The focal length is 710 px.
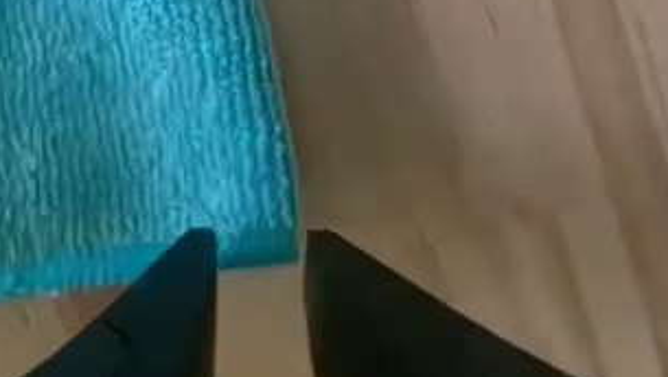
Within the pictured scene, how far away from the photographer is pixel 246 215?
0.383 feet

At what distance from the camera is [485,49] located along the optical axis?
126 mm

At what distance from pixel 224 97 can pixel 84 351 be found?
59 millimetres

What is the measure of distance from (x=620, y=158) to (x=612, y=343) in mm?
32

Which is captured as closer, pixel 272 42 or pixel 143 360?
pixel 143 360

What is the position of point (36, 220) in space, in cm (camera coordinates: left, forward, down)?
(5.1, 11.6, 0.6)

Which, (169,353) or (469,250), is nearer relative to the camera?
(169,353)

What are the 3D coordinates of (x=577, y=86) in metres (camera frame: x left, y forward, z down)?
(-0.040, 0.127, -0.017)

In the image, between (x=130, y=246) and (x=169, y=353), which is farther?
(x=130, y=246)

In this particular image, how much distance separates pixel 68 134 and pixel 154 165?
0.016m

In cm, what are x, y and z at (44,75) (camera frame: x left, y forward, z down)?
(4.9, 11.4, -1.9)

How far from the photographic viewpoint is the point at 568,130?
0.422 feet

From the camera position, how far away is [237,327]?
0.135m

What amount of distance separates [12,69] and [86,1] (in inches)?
0.69

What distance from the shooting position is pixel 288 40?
0.126 meters

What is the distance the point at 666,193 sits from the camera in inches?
5.14

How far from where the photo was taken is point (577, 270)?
13.3 cm

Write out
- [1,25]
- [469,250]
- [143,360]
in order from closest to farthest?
[143,360] < [1,25] < [469,250]

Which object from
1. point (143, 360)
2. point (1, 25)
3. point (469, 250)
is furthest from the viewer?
point (469, 250)

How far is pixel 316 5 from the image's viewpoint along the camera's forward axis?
0.125 meters

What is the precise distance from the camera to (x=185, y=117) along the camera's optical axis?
0.377 ft

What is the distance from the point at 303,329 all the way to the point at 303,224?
2.0cm

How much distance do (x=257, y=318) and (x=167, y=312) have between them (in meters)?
0.061
